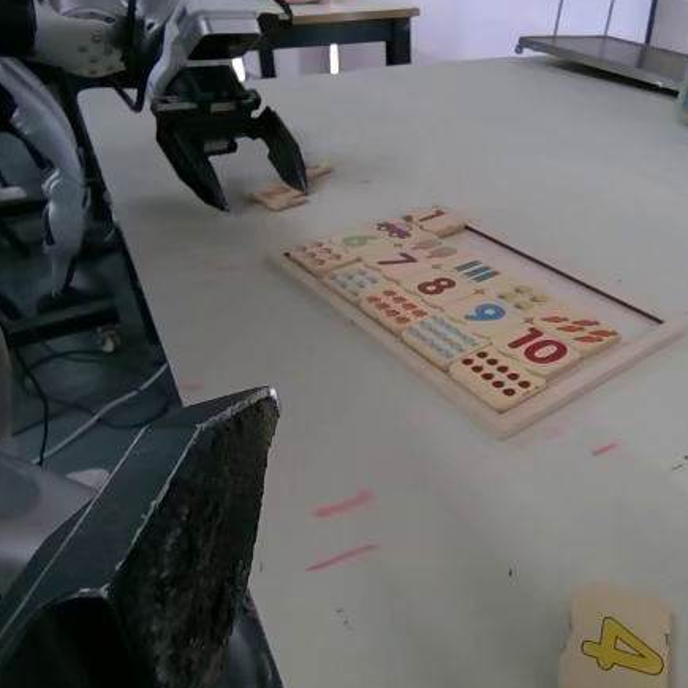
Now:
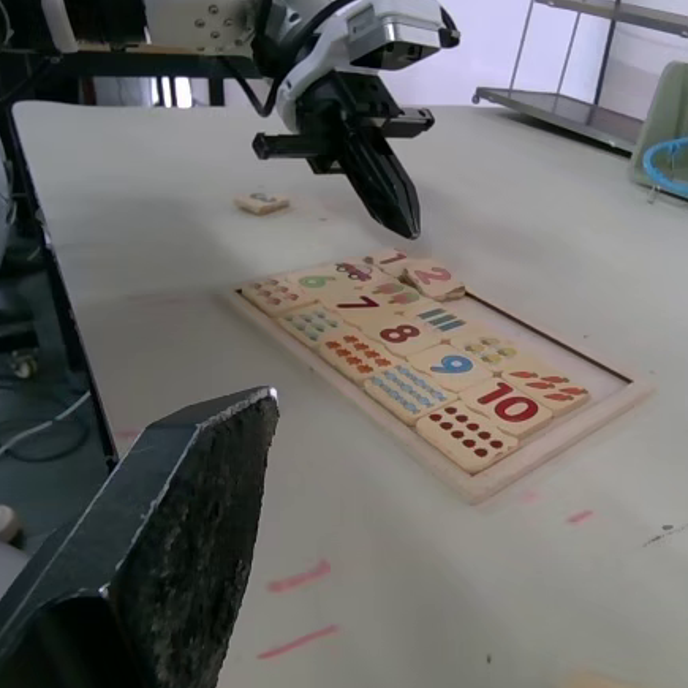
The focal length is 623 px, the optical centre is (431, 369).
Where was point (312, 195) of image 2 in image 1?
[354, 159]
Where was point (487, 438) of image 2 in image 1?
[516, 379]
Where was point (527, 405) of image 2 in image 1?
[556, 348]
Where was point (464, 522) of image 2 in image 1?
[492, 456]
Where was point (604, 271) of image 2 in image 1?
[644, 215]
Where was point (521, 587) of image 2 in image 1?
[542, 511]
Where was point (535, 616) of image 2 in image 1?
[554, 535]
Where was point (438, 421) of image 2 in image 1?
[470, 365]
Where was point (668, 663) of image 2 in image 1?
[678, 576]
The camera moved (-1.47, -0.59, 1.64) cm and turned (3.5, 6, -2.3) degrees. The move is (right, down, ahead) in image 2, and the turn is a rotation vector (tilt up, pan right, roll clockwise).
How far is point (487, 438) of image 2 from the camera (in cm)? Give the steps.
Match in image 1: (516, 379)
Lens distortion: small
Corrected for the turn = (516, 379) rotated by (-3.5, -6, 2.3) degrees = (449, 419)
Shift in x = 449 - 487 = -38 px
Pixels from centre = 449 - 431 = 18 px
Depth = (focal length * move right - pixels from centre * move ahead) / shift = (623 * (-1.47) - 18 * 1.64) / (-38) = (-915.81 - 29.52) / (-38) = -945.33 / (-38) = 24.9 cm
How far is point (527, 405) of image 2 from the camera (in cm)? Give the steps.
Match in image 1: (556, 348)
Lens distortion: small
Corrected for the turn = (556, 348) rotated by (-3.5, -6, 2.3) degrees = (489, 390)
Shift in x = 489 - 527 = -38 px
Pixels from centre = 489 - 431 = 58 px
Depth = (focal length * move right - pixels from centre * move ahead) / shift = (623 * (-1.47) - 58 * 1.64) / (-38) = (-915.81 - 95.12) / (-38) = -1010.93 / (-38) = 26.6 cm
